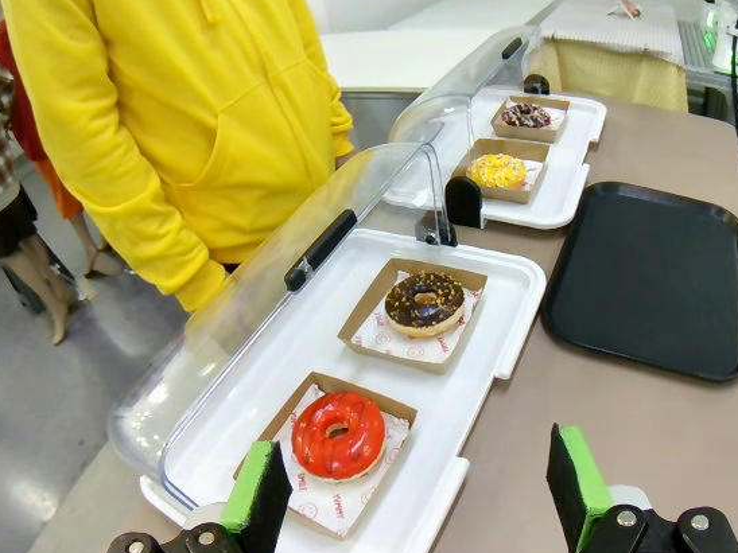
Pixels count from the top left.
If you measured straight from the red-iced donut at [338, 435] to the black tray at [655, 277] with a ruler, what would you get?
a) 436 millimeters b) 260 millimeters c) 156 millimeters d) 729 millimeters
a
the depth at the black tray at [655, 277]?
a) 343 millimeters b) 552 millimeters c) 889 millimeters d) 1432 millimeters
b
Which is more close to camera, the spot at [582, 145] or the red-iced donut at [338, 435]?
a) the spot at [582, 145] b) the red-iced donut at [338, 435]
b
What is the depth value of the spot at [696, 45]?
a) 1045 millimeters b) 696 millimeters c) 1567 millimeters
c
If I'm looking through this camera, how far away is the spot at [362, 241]?
a) 183 millimeters b) 358 millimeters c) 94 millimeters d) 698 millimeters
d
Checking: how far is the spot at [582, 145] from the spot at [121, 121]?
a) 730 millimeters b) 1055 millimeters c) 505 millimeters
a
If you stretched a string from the spot at [362, 241] straight to the spot at [66, 432], how long would it be?
a) 968 millimeters b) 1873 millimeters c) 7010 millimeters d) 3624 millimeters
b
